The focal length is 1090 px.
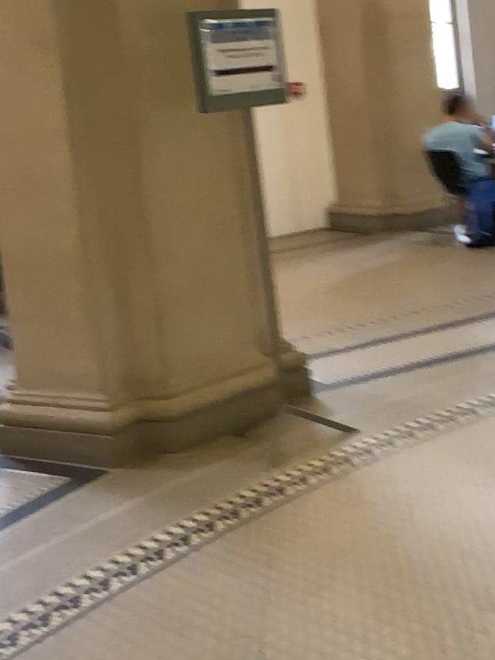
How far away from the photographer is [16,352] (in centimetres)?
482

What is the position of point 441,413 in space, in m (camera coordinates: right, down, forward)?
(0.82, 0.35, 4.79)

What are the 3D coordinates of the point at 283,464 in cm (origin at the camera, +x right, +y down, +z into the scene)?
(13, 52, 440)

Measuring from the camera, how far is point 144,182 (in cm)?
460

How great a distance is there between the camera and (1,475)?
462 cm

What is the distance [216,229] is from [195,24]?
0.98 m

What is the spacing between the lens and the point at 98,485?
4405 mm

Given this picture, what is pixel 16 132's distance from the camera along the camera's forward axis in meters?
4.56

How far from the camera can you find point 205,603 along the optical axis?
10.8 ft

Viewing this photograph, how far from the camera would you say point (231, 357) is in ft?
16.4

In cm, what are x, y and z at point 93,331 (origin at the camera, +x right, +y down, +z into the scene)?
(-66, 1, 468)

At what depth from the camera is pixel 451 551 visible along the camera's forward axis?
11.4 feet

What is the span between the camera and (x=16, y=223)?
4.67m
